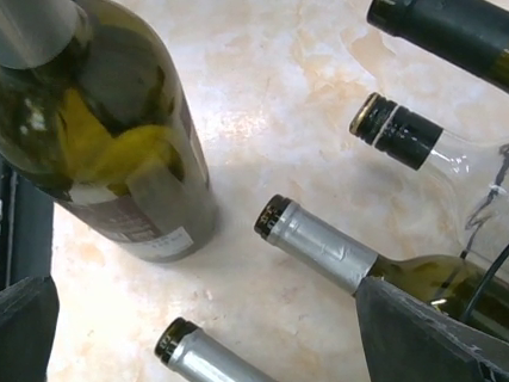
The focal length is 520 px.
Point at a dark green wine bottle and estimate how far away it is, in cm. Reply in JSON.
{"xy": [438, 277], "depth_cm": 27.4}
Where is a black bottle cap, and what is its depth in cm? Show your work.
Location: (277, 203)
Edges: (258, 233), (283, 197)
Apparent size = sqrt((283 - 258)**2 + (233 - 197)**2) = 44 px
Actual size ~ 2.6 cm
Depth = focal length * actual size / apparent size = 520 * 2.6 / 44 = 30.7 cm
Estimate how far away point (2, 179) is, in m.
0.395
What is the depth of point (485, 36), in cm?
21.0
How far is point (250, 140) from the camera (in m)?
0.380
